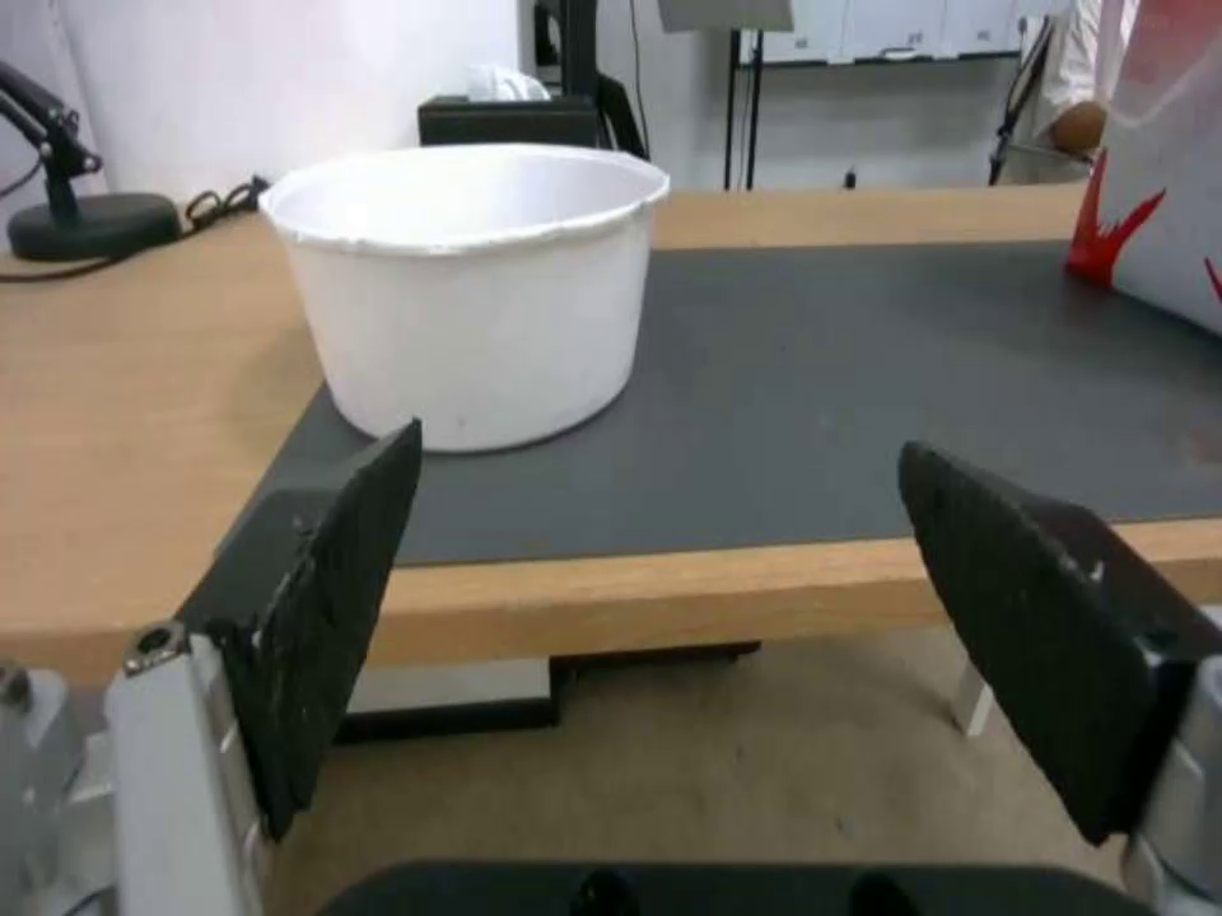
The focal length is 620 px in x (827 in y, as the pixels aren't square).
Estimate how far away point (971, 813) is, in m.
1.112
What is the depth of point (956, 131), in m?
3.163
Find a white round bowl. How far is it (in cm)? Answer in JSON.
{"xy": [465, 286], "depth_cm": 29.0}
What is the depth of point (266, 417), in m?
0.381
